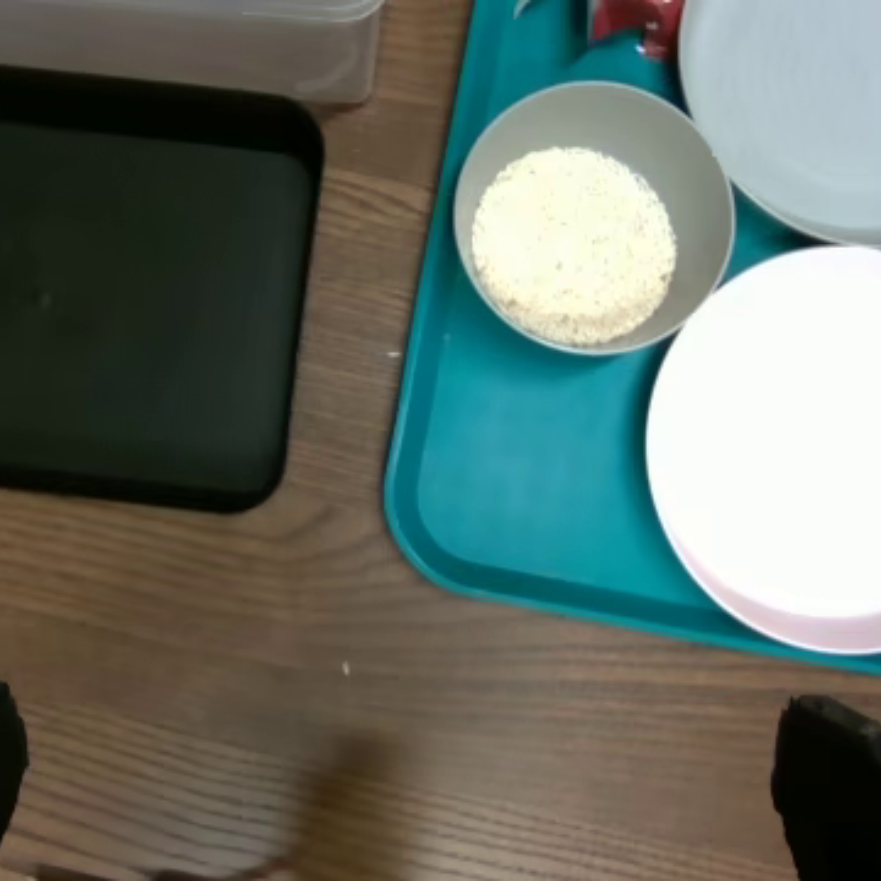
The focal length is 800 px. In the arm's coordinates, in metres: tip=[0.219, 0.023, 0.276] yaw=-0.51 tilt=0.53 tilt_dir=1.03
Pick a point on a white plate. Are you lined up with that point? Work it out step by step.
White plate: pixel (830, 542)
Going straight down, the gripper lands at: (385, 555)
Gap right in the picture: about 0.210 m
Gap up in the picture: about 0.010 m
Picture right, in the arm's axes = (cos(yaw), sin(yaw)) = (cos(-0.51), sin(-0.51)) = (0.873, -0.488)
Picture up, in the arm's axes = (-sin(yaw), cos(yaw)) = (0.488, 0.873)
Move = gap right * picture right + gap up * picture up = 0.210 * (0.873, -0.488) + 0.010 * (0.488, 0.873) = (0.188, -0.094) m
Target = tip + move = (0.219, 0.023) + (0.188, -0.094) = (0.407, -0.071) m
Length of the move = sqrt(0.188^2 + (-0.094)^2) = 0.210 m
Lined up (within 0.02 m)? 0.210 >= 0.02, so no
